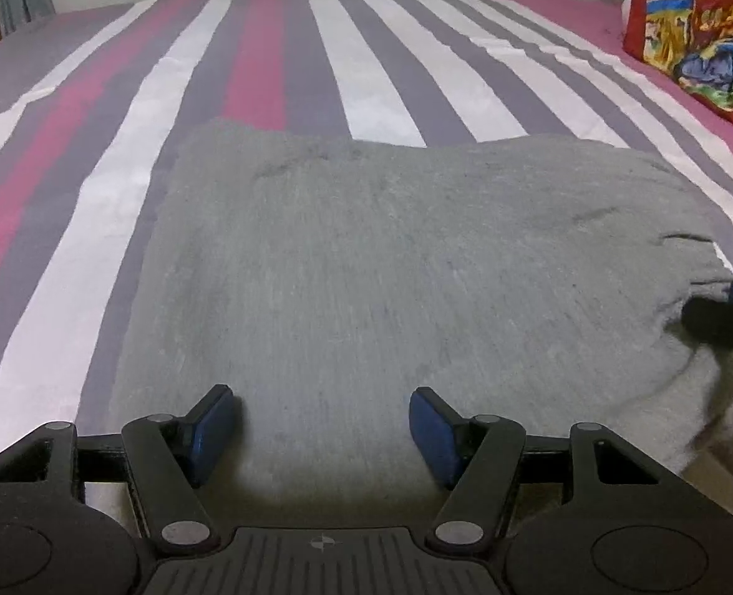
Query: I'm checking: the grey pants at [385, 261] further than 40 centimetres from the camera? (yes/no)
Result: no
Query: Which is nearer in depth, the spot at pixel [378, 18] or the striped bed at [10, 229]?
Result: the striped bed at [10, 229]
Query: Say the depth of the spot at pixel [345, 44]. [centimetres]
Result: 54.7 centimetres
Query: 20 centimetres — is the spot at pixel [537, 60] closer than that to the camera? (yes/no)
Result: no
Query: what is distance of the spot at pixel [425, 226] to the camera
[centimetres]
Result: 22.5 centimetres
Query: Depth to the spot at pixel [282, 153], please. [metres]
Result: 0.270 metres
